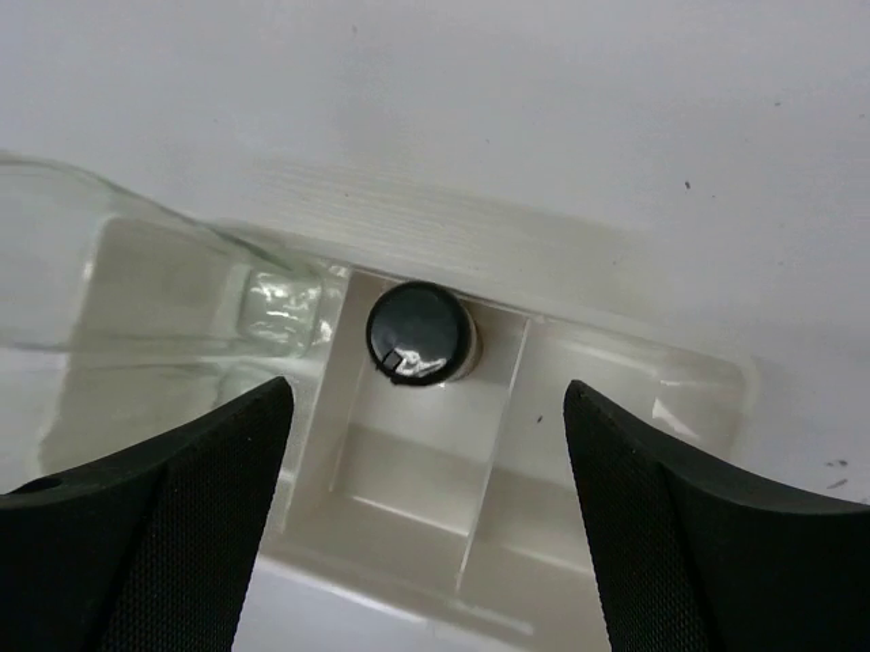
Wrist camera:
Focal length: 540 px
[request] Teleop here, how wide is the small dark black-capped jar so I can set the jaws?
[reply] 1.6 inches
